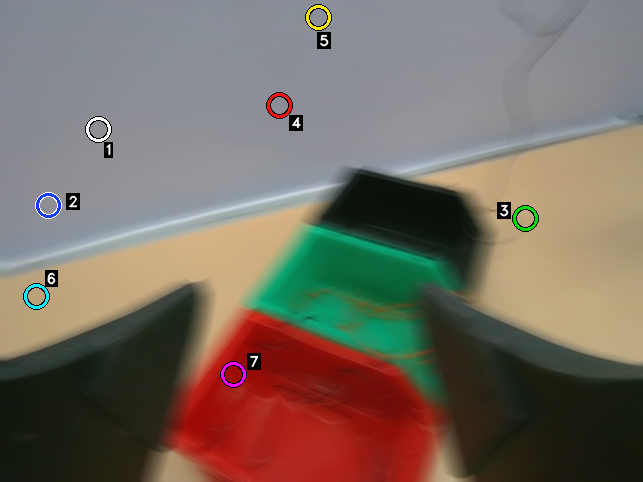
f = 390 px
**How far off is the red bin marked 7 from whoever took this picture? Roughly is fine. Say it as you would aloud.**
thirty-two centimetres

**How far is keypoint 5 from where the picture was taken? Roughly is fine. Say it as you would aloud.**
forty-five centimetres

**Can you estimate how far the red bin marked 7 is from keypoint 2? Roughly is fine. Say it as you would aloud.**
thirty-four centimetres

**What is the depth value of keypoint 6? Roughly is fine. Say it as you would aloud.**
forty-five centimetres

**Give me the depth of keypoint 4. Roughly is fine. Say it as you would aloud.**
fifty centimetres

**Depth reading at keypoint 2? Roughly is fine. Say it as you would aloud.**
forty-seven centimetres

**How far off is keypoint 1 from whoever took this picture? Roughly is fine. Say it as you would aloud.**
forty-four centimetres

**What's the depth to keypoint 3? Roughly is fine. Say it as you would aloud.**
fifty-four centimetres

